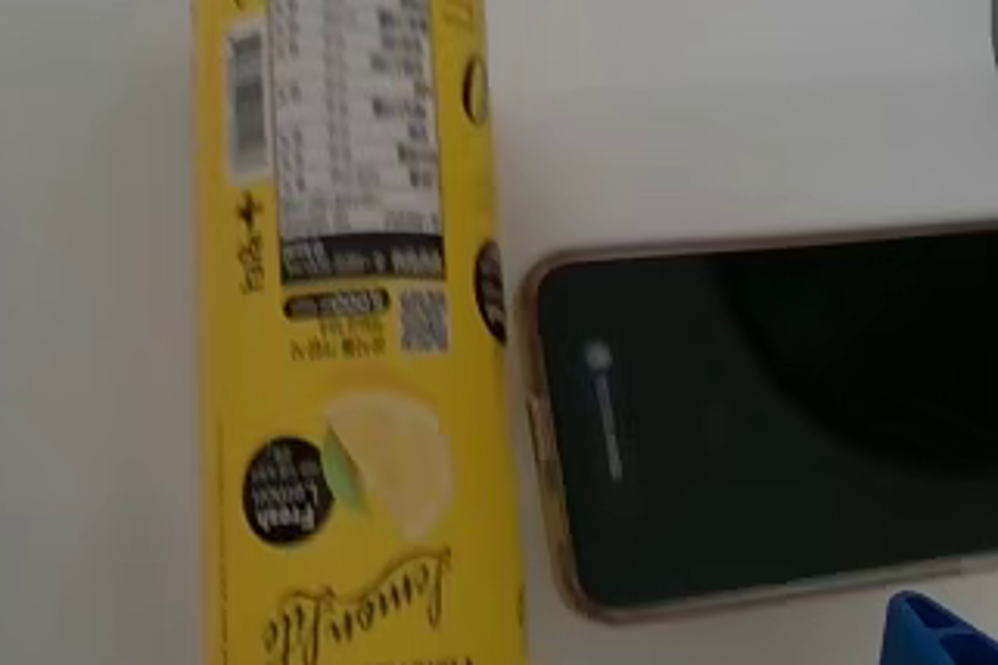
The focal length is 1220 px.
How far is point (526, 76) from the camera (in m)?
0.31
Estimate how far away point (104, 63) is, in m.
0.29
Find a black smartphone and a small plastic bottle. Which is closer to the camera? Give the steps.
Black smartphone: at (856, 408), depth: about 27.0 cm
Small plastic bottle: at (352, 411), depth: about 22.0 cm
Compare the depths: 22.0 < 27.0
Closer: small plastic bottle
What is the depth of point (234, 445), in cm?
22.6
